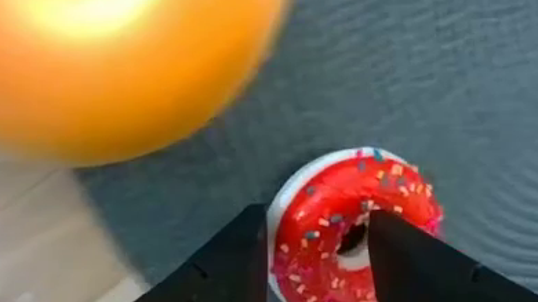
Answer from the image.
the big orange donut @ (46, 21) in-plane gripper correction (cm): 4.8 to the left; 5.0 up
the big orange donut @ (46, 21) distance to camera (cm): 7.2
